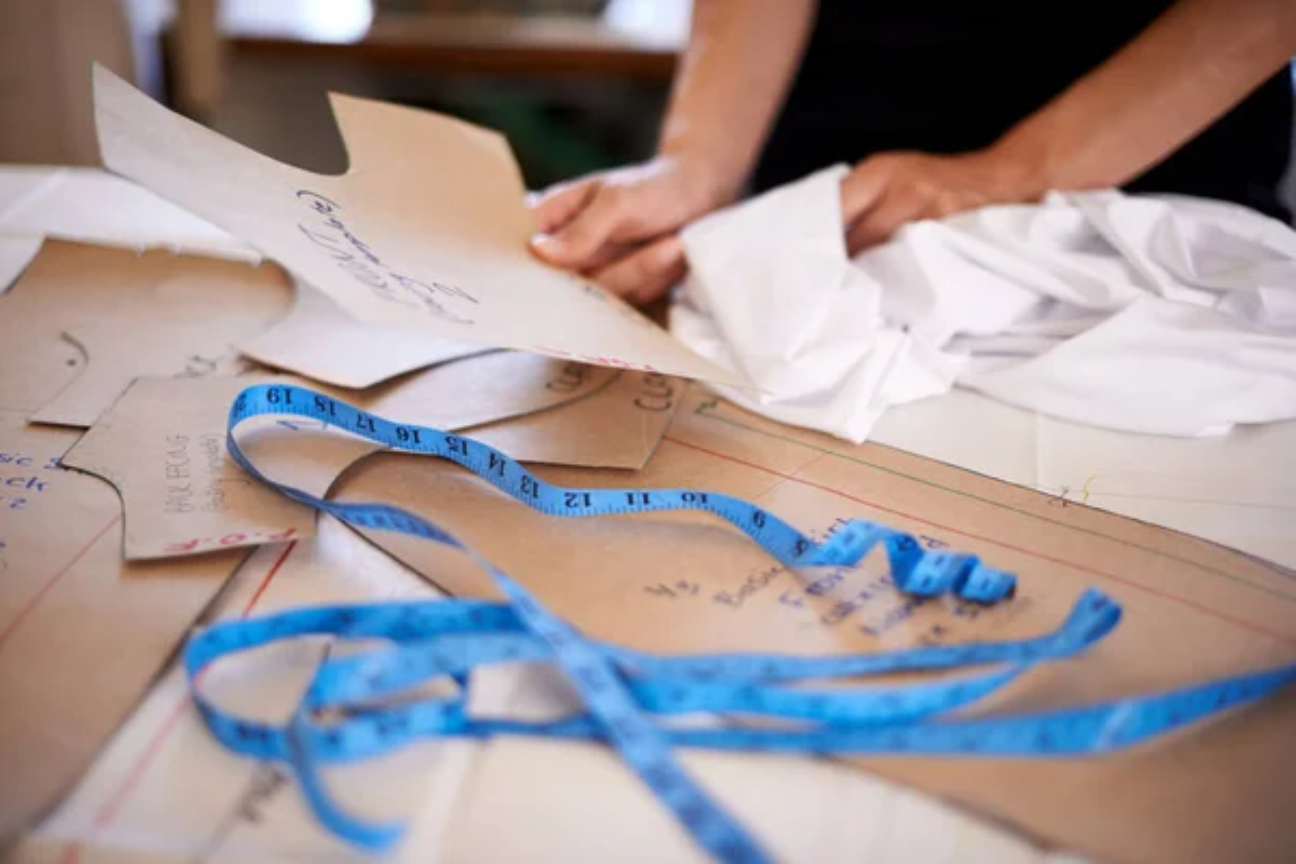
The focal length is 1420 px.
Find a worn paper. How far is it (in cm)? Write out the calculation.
Location: (394, 227)
Edges: (96, 106), (739, 383)
Span in the image = √((739 − 96)² + (383 − 106)²) = 700 px
Physical span ≈ 33.0 cm
Distance = focal length × physical span / span in the image = 1420 × 33.0 / 700 = 66.9 cm
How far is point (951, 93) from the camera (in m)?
0.971
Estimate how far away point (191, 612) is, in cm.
56.9
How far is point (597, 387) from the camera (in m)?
0.726
